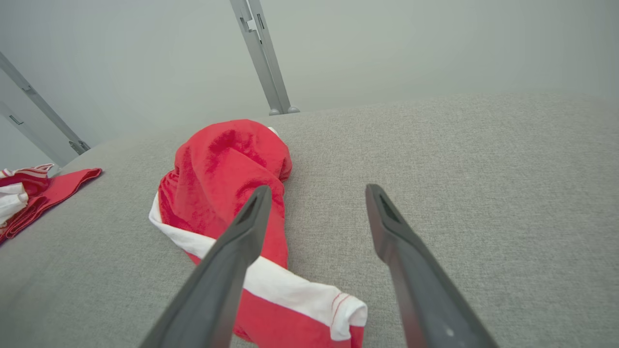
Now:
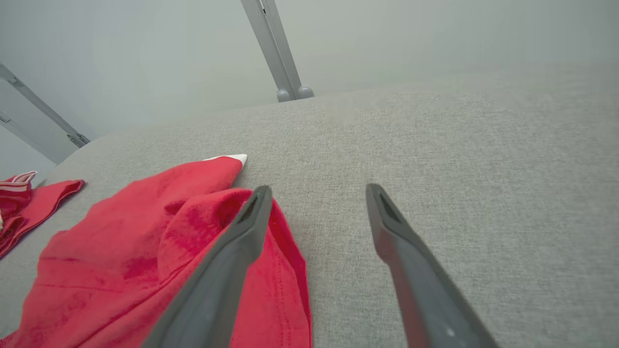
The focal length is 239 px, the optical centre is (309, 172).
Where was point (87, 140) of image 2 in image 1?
[87, 146]
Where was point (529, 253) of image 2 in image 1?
[421, 200]
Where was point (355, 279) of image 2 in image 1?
[311, 219]
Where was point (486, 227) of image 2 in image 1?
[397, 187]
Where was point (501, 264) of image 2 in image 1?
[402, 207]
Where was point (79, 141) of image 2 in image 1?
[79, 148]
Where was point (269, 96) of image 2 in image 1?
[262, 112]
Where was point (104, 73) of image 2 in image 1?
[114, 86]
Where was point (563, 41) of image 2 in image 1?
[502, 74]
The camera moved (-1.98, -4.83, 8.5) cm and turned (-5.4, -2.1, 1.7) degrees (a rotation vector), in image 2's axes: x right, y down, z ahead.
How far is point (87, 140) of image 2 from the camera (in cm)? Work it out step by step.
Same point in image 1: (87, 146)
Lens distortion: too large to triangulate
Depth by eye ~ 102.5 cm
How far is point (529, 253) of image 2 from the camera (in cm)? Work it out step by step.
Same point in image 1: (421, 200)
Lens distortion: too large to triangulate
Depth by eye ~ 14.5 cm
